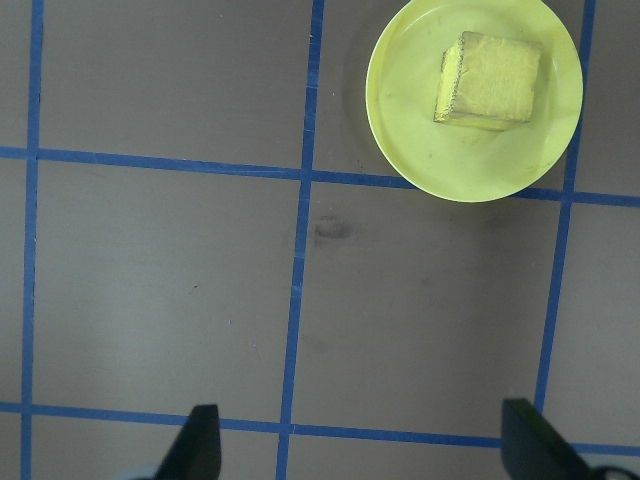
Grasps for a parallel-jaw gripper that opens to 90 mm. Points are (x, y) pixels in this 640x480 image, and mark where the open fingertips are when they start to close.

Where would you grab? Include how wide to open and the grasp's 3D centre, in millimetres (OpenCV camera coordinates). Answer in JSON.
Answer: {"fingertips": [[467, 140], [496, 32]], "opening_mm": 88, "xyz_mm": [129, -124, 376]}

